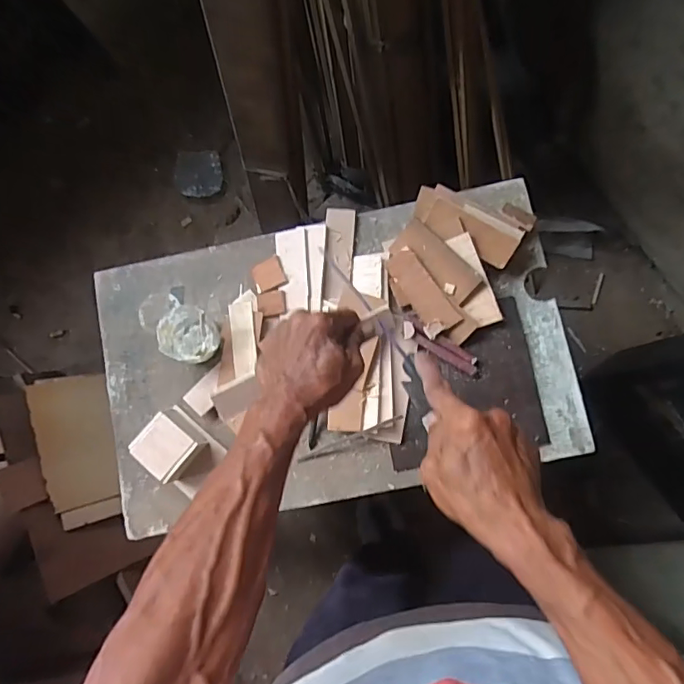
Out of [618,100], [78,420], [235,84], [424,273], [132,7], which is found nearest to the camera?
[424,273]

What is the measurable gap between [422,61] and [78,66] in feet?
2.84

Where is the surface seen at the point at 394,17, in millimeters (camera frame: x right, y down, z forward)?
(82, -504, 798)

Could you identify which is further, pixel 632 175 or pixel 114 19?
pixel 114 19

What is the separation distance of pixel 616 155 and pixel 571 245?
20.4cm

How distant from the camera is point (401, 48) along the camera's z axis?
85.2 cm

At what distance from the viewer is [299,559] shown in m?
1.17

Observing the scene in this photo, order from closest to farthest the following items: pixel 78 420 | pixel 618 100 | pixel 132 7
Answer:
pixel 618 100 → pixel 78 420 → pixel 132 7

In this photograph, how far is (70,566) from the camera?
3.180 ft

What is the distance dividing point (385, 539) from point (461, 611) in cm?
64.3

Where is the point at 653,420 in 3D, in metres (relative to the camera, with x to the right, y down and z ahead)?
(0.557, 0.140, 0.920)

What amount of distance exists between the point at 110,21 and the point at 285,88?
27.30 inches

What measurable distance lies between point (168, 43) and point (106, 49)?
0.16 m

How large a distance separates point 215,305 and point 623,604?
0.53 metres

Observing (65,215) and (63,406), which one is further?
(65,215)

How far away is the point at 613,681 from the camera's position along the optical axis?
288 mm

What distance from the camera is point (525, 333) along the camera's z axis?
2.058ft

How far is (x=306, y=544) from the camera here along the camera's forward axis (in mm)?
1169

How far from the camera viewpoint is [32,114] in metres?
1.27

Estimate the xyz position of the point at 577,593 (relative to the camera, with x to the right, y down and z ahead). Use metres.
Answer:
(0.140, 0.149, 0.306)

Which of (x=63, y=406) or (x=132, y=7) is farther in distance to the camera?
(x=132, y=7)

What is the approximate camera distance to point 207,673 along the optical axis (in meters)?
0.28

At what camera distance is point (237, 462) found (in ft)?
1.21
